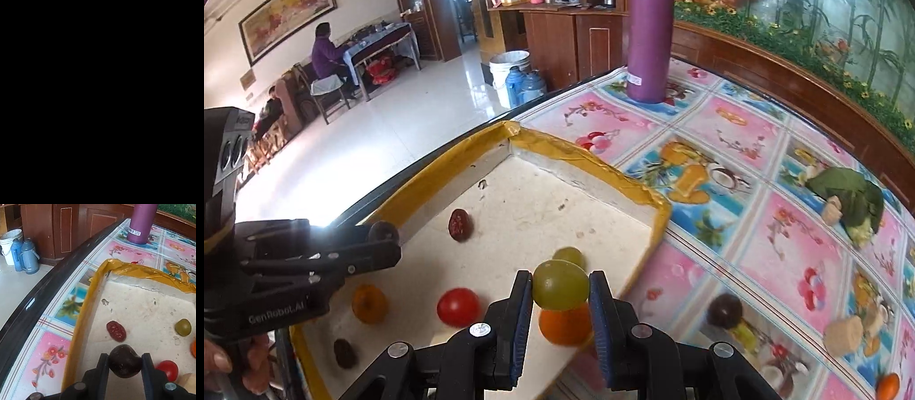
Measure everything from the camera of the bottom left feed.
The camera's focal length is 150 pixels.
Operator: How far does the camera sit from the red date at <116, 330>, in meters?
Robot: 0.179
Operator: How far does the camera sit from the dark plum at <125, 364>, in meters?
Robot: 0.099
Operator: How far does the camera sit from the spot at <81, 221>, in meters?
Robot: 1.253
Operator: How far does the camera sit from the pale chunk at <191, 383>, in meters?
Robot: 0.116
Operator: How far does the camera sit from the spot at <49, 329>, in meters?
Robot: 0.193
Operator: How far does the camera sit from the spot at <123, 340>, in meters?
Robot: 0.185
